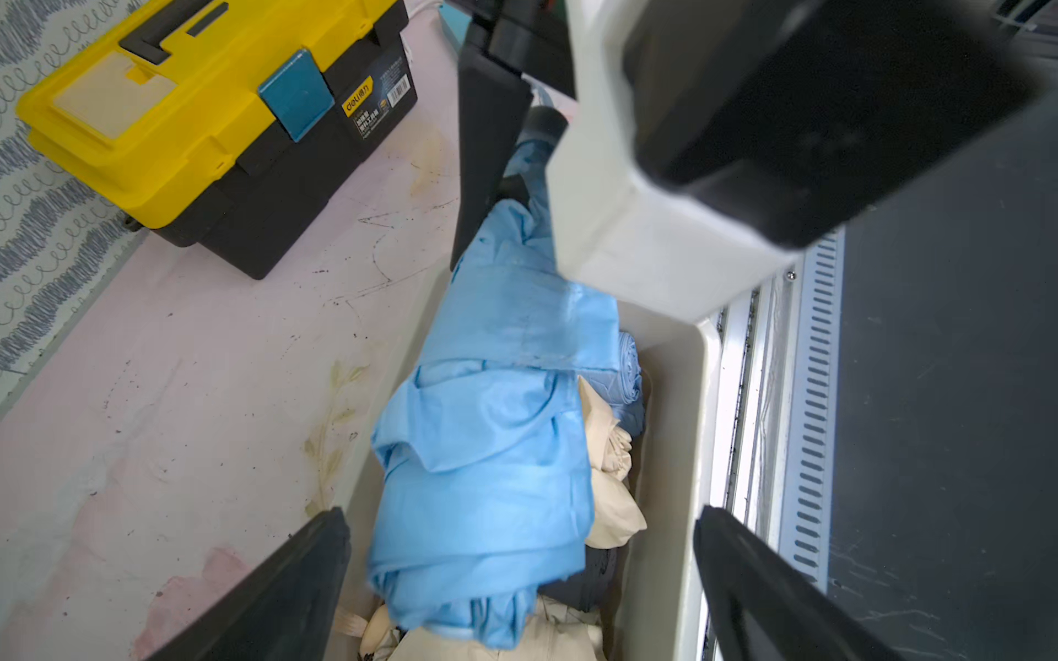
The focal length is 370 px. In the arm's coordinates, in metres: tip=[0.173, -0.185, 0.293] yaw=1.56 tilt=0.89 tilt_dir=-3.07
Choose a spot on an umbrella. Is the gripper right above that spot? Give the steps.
Umbrella: at (493, 458)
Spot straight below the gripper: (521, 531)
Error right in the picture ~ -0.005 m
Error up in the picture ~ 0.016 m
Picture right, in the arm's axes = (cos(yaw), sin(yaw)) = (cos(1.56), sin(1.56)) = (0.011, 1.000)
Picture up, in the arm's axes = (-sin(yaw), cos(yaw)) = (-1.000, 0.011)
Move = error right * picture right + error up * picture up = -0.005 * (0.011, 1.000) + 0.016 * (-1.000, 0.011) = (-0.016, -0.005) m
Target = tip + move = (0.173, -0.185) + (-0.016, -0.005) = (0.157, -0.190) m
Length of the move = sqrt((-0.016)**2 + (-0.005)**2) = 0.017 m
Lined up (within 0.02 m)? 0.017 < 0.02, so yes
